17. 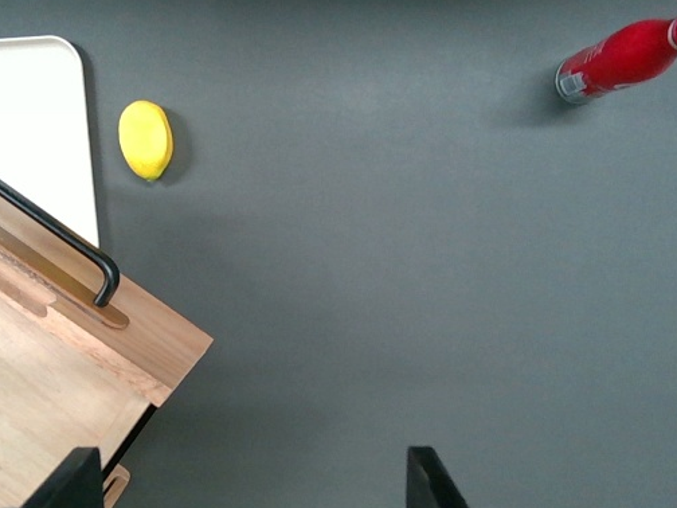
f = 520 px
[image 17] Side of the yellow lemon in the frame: left.
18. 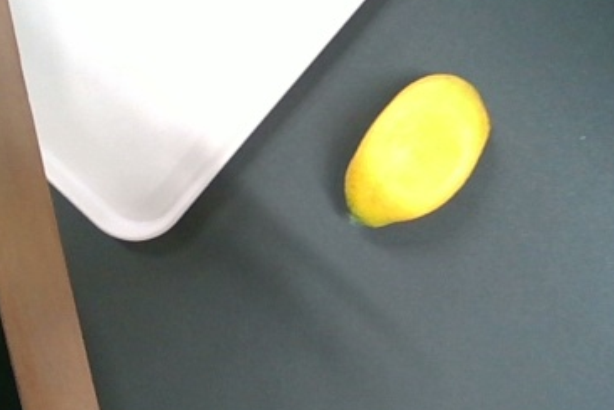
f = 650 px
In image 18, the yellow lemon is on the right.
